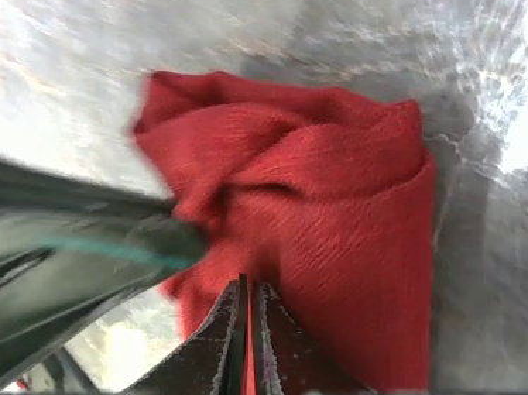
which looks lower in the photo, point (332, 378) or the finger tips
Point (332, 378)
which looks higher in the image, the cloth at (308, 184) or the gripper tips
The cloth at (308, 184)
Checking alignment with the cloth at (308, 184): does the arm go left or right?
Right
